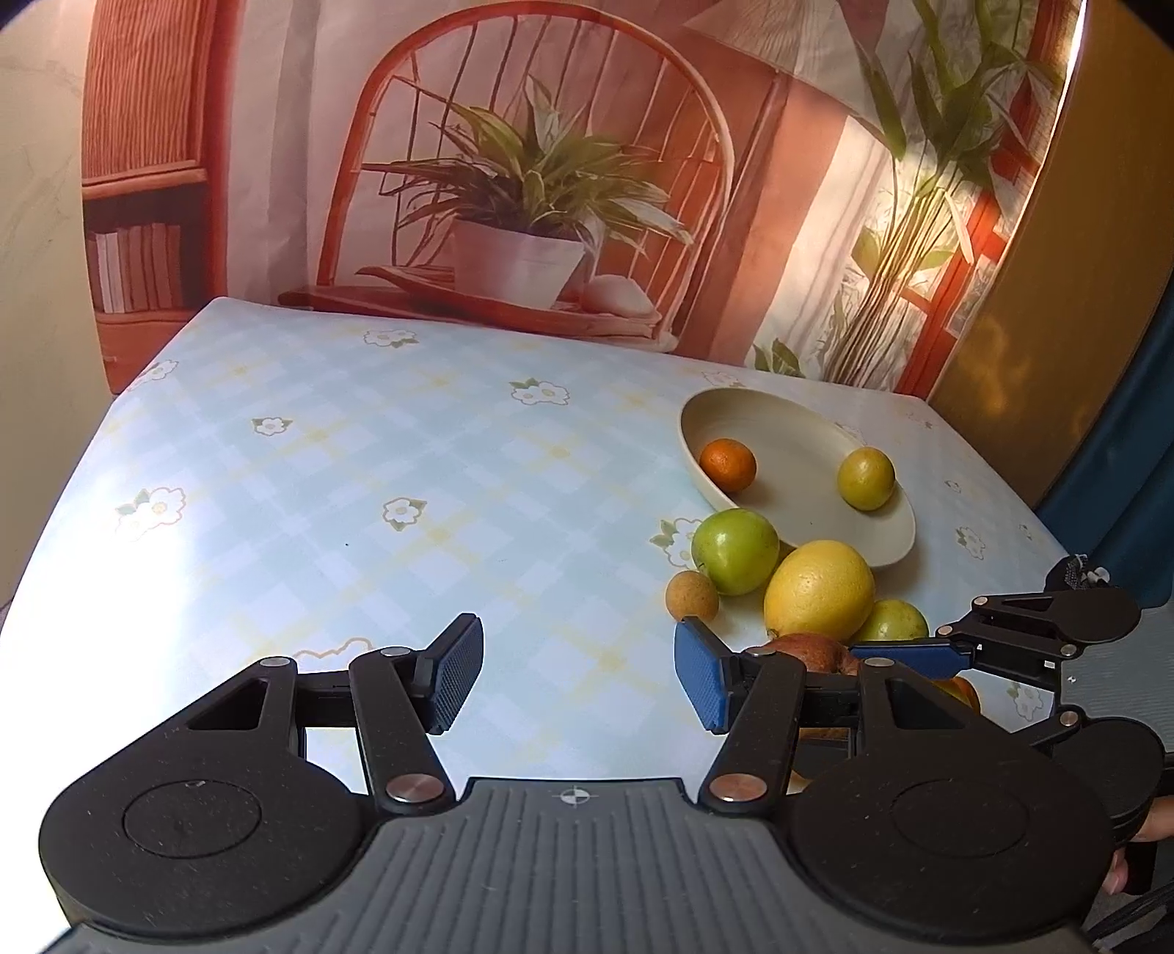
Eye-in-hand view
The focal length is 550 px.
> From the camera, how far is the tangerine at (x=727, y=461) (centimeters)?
Around 33.9 cm.
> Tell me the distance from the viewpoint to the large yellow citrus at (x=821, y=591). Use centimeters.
Looks like 24.6 cm.
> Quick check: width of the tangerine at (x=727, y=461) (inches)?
The tangerine at (x=727, y=461): about 1.5 in.
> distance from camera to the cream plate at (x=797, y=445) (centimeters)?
I'd say 42.9 cm.
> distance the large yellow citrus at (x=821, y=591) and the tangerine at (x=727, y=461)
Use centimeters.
Just about 11.8 cm.
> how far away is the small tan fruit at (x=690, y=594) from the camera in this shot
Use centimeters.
That's 25.8 cm.
